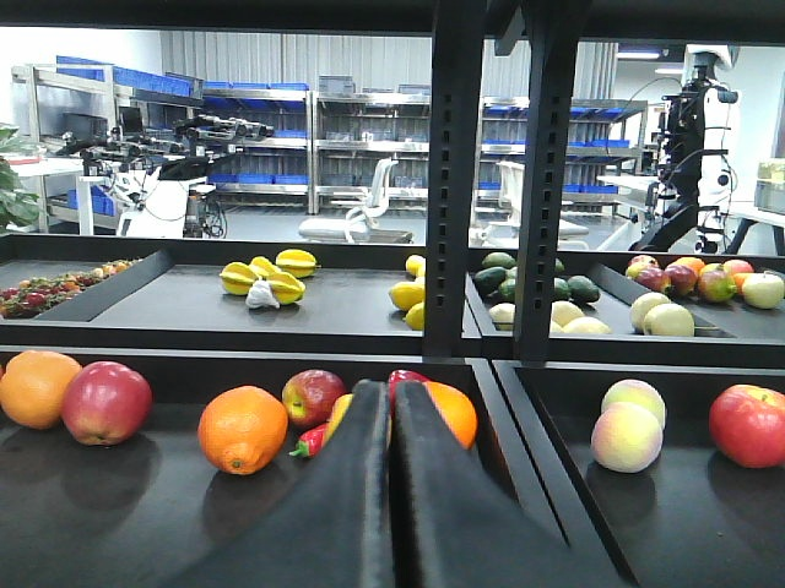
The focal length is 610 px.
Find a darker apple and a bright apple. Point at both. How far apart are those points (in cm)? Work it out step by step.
Darker apple: at (312, 391), depth ≈ 73.4 cm
Bright apple: at (748, 413), depth ≈ 68.6 cm
Gap in the image plane ≈ 49.6 cm
Depth gap = 73.4 - 68.6 = 4.8 cm
Straight-line distance = √(gap in the image plane² + depth gap²) = √(49.6² + 4.8²) = 49.8 cm
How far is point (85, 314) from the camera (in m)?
1.14
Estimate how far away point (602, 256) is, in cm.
155.9
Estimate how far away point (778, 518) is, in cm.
61.3
